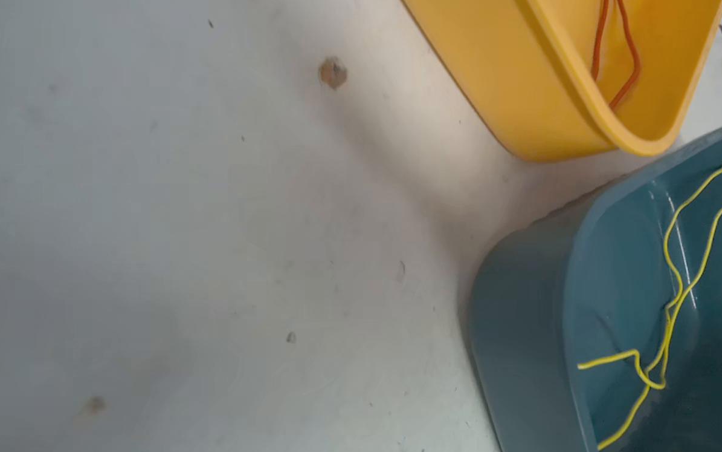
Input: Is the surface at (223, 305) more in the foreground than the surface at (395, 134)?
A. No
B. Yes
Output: B. Yes
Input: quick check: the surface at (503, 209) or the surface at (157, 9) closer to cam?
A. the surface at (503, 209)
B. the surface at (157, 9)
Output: B. the surface at (157, 9)
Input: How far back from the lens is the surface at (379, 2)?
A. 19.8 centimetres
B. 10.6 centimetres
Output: A. 19.8 centimetres
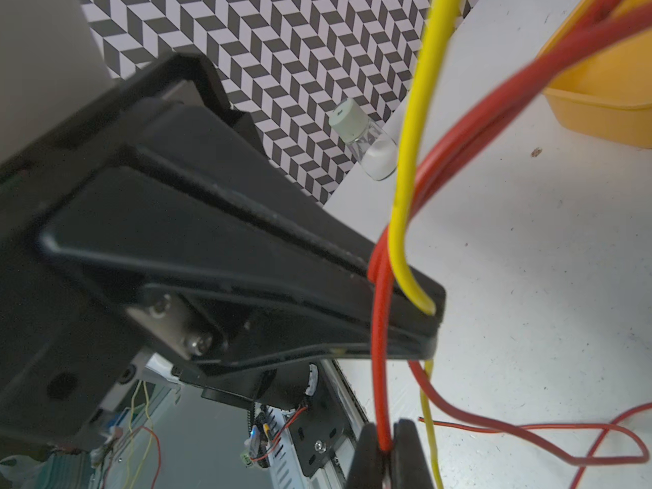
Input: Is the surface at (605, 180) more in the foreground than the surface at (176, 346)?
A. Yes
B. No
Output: B. No
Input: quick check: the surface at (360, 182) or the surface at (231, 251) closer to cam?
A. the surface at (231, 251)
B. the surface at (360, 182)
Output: A. the surface at (231, 251)
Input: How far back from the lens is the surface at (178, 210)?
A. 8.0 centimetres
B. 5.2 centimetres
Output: A. 8.0 centimetres
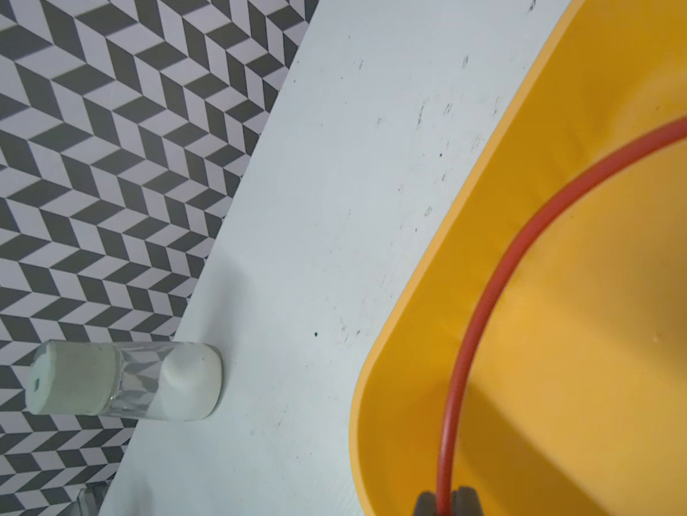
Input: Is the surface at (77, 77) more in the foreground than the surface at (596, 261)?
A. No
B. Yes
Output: A. No
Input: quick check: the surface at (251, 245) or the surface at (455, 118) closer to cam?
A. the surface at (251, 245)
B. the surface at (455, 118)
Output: B. the surface at (455, 118)
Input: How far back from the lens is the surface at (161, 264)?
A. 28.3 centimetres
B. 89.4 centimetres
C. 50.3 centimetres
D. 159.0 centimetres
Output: C. 50.3 centimetres
